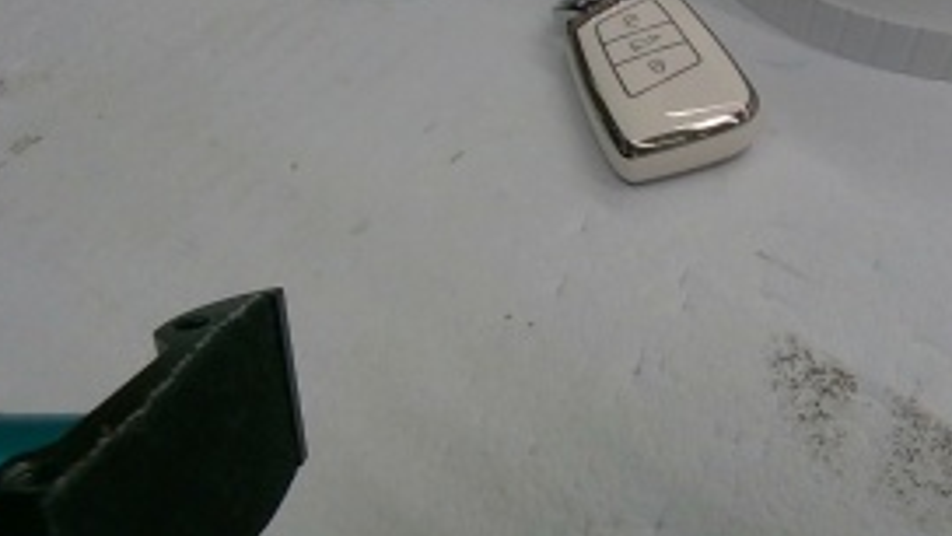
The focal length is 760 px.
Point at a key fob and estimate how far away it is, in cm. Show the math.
Position in the image: (666, 92)
Endpoints: (590, 113), (725, 55)
Apparent size = √((725 − 590)² + (113 − 55)²) = 147 px
Physical size ≈ 3.8 cm
Distance = focal length × physical size / apparent size = 760 × 3.8 / 147 = 19.6 cm
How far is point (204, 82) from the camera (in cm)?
22.8
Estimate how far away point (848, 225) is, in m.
0.183
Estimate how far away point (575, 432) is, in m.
0.155
